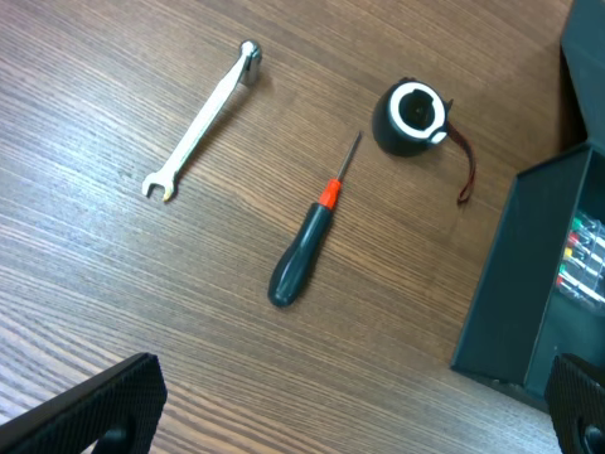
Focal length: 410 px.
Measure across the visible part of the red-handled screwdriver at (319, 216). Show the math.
Physical span ≈ 14.8 cm
Opposite edges: (276, 304), (361, 133)
Span in pixels = √((361 - 276)² + (304 - 133)²) = 191 px
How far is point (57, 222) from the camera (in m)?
0.255
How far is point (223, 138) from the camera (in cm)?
29.6
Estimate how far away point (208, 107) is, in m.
0.285
